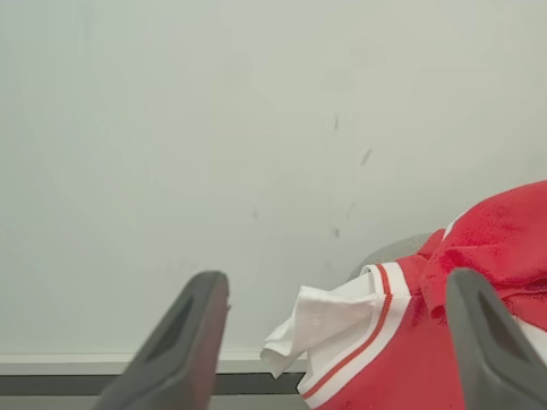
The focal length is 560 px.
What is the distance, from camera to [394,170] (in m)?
0.576

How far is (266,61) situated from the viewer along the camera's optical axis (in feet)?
1.796

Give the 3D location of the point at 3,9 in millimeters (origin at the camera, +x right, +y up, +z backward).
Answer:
(-242, 176, -558)

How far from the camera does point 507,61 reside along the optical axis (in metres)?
0.517

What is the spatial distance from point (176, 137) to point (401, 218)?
25.0 centimetres

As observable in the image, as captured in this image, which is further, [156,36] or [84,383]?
[84,383]

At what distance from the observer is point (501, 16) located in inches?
19.75

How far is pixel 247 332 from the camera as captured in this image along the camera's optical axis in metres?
0.684

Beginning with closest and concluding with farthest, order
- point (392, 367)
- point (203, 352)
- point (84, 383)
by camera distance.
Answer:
1. point (203, 352)
2. point (392, 367)
3. point (84, 383)

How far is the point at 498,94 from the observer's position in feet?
1.739

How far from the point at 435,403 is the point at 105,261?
0.507 meters

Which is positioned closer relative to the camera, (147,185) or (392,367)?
(392,367)

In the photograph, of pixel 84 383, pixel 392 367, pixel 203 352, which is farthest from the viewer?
pixel 84 383

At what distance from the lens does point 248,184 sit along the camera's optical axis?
60.1 centimetres

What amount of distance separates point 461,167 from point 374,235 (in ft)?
0.395

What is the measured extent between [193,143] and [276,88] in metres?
0.104

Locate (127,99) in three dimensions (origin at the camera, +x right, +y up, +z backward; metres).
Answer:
(-0.139, 0.101, -0.578)

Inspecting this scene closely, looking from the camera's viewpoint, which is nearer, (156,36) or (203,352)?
(203,352)

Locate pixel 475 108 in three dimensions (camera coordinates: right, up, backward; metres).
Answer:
(0.201, 0.097, -0.539)

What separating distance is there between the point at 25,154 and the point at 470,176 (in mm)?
464

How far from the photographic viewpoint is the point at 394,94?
0.544 meters

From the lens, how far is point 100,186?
24.48 inches

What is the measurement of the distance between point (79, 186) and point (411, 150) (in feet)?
1.158
